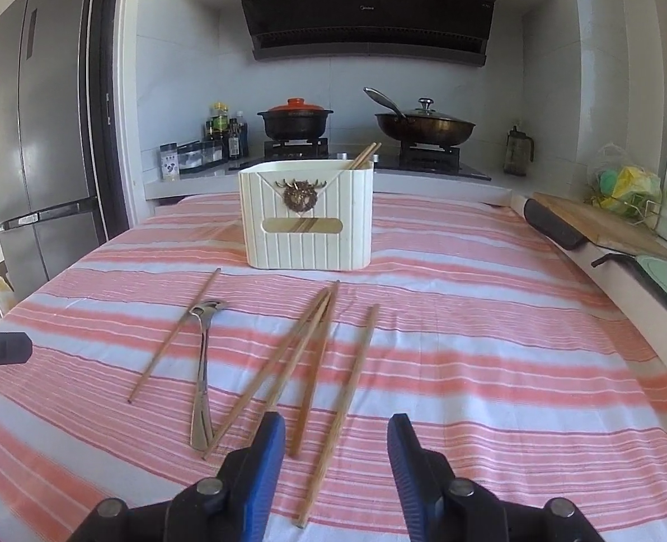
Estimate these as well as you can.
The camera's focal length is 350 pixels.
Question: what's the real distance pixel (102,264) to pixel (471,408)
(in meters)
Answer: 0.565

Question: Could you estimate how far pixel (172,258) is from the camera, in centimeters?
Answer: 47.7

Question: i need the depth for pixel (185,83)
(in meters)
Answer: 1.054

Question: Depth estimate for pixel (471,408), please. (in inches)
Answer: 8.5

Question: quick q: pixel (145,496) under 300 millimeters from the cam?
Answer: Yes.

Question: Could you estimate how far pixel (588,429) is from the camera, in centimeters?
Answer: 18.3

